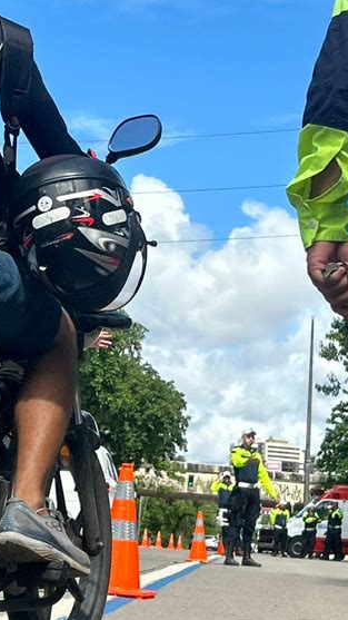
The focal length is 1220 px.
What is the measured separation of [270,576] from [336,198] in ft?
41.4

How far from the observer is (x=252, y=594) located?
10.3 m

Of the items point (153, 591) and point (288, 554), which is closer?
point (153, 591)

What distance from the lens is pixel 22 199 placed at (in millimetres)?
3554

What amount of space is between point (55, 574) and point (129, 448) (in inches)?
2184

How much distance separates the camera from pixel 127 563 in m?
8.34

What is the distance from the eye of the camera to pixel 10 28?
3550 mm

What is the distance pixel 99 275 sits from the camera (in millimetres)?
3559

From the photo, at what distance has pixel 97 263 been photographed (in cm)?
353

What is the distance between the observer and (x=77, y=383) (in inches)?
152

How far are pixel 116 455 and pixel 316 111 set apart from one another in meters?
55.8

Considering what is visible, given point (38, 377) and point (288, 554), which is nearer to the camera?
point (38, 377)

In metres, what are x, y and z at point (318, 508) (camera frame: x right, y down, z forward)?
(3.96, 5.42, 33.84)

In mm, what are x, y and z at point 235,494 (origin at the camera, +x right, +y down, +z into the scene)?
(899, 2712, 18126)

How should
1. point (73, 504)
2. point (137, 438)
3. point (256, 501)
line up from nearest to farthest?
point (73, 504)
point (256, 501)
point (137, 438)

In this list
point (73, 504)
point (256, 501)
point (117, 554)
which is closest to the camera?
point (73, 504)

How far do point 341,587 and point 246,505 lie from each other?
4.55 meters

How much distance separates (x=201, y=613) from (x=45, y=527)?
4.35 metres

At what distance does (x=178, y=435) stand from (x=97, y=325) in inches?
2246

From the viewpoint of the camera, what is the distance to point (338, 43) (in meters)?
2.84

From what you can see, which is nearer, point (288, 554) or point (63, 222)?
point (63, 222)

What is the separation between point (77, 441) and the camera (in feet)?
14.5

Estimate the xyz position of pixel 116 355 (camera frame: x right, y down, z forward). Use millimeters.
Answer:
(-2912, 2291, 61606)
